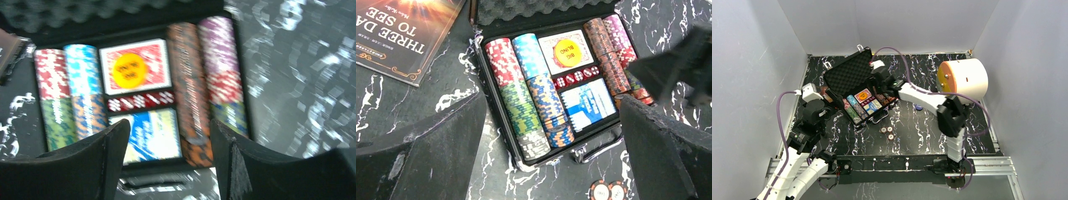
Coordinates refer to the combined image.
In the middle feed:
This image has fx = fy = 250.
The fingertips would draw level with the dark booklet at pixel (x=389, y=4) after a forward move of 21.2cm.
Distance from the claw tips to the blue deck at pixel (x=587, y=105) is estimated at 27.6cm.
Compared with the fingertips, the dark booklet at pixel (x=389, y=4) sits off to the side by 23.0cm left.
The left/right displacement of the yellow round button at pixel (x=564, y=53) relative to the tool tip is 1.8cm right.
